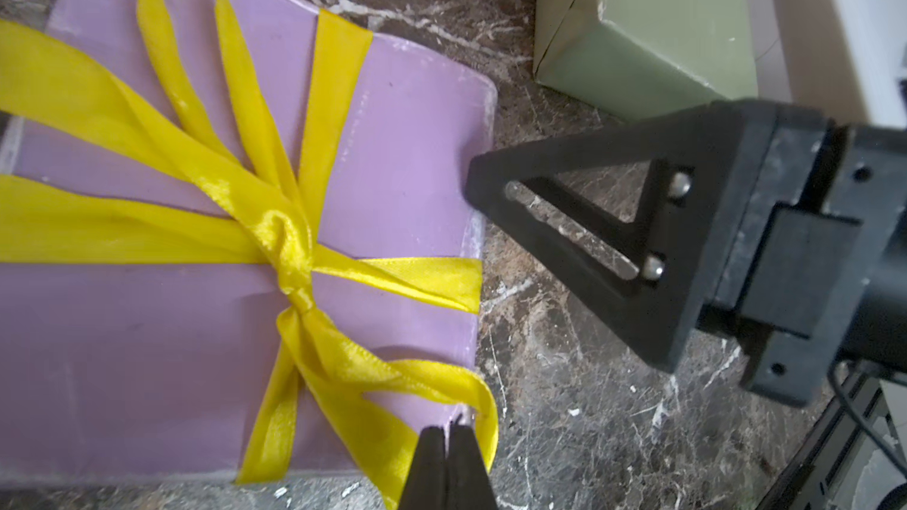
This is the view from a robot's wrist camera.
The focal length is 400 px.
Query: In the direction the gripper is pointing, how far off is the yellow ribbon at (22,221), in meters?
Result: approximately 0.014 m
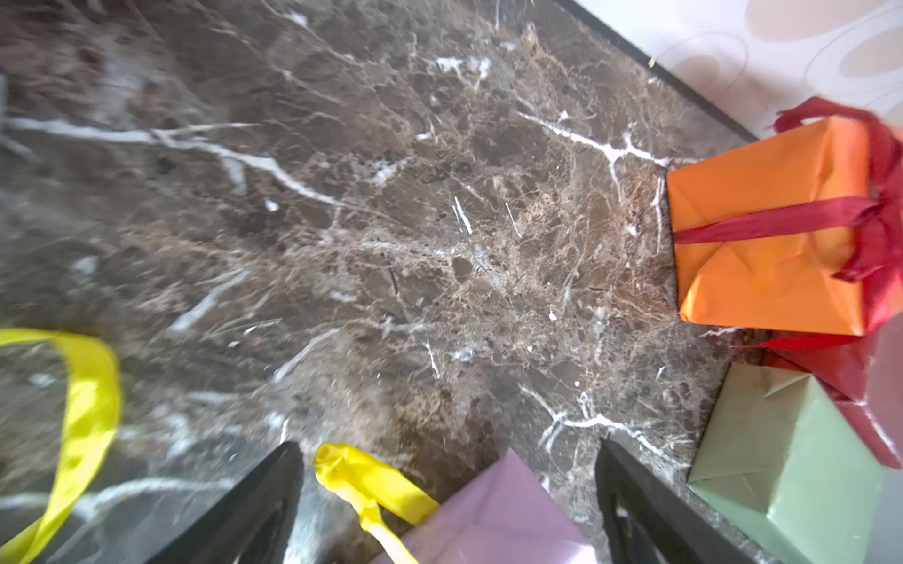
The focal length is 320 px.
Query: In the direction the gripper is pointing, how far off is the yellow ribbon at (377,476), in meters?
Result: approximately 0.052 m
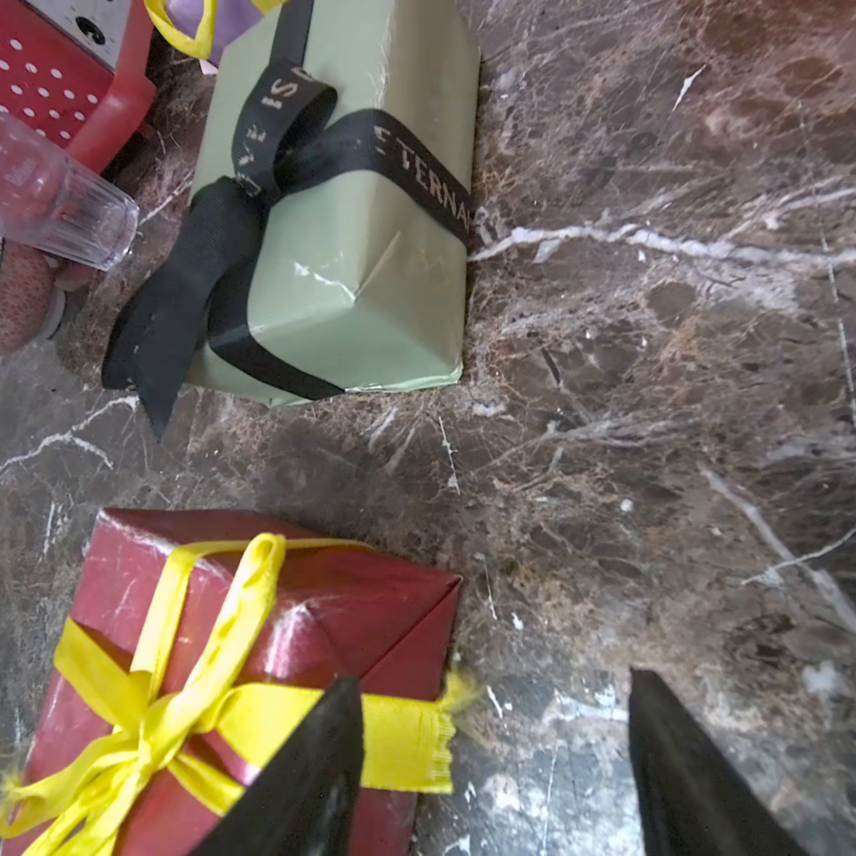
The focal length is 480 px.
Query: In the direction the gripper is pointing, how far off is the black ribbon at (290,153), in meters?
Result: approximately 0.135 m
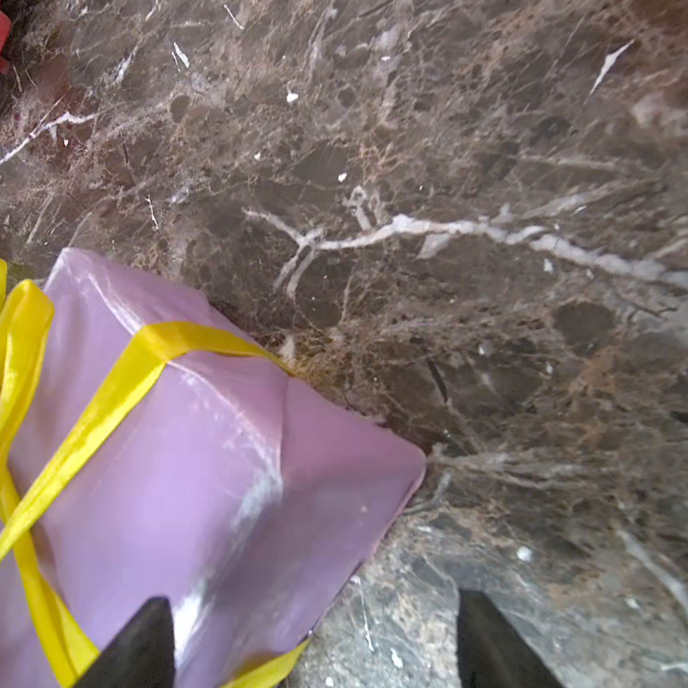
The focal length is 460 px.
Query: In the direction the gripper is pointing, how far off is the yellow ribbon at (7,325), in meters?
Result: approximately 0.071 m
